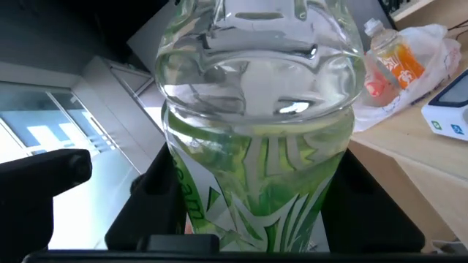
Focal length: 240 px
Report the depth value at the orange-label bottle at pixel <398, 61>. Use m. approximately 0.620 m
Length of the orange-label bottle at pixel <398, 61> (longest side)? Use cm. approximately 9.2 cm
